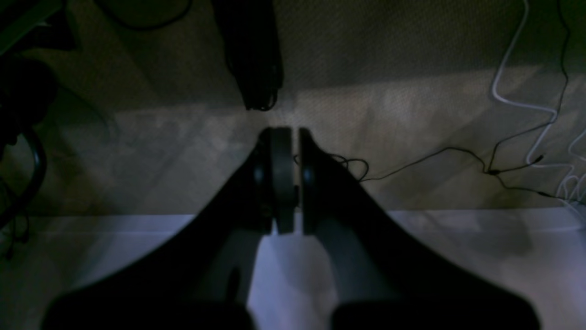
1. quick q: the carpet near (159, 161) farther from cam than the black strip near (253, 55)? Yes or no?
yes
2. What's the depth to the point at (441, 129), in mm? No need to be exact.
770 mm
3. Along the viewing direction, how far away is the point at (560, 61), in mm? No need to be exact.
604 mm
4. Does the point at (459, 74) sit beyond the 900 mm mark from the camera? Yes or no?
no
5. Seen from the camera, which is farther off, the point at (477, 209) or the point at (525, 130)?
the point at (477, 209)
6. What depth would a depth sensor at the camera report for the point at (510, 230), in mm? No need to be exact.
1034 mm
7. Between the black strip near (253, 55) and the carpet near (159, 161), what's the distance, in mm? No need to be exact.
566 mm
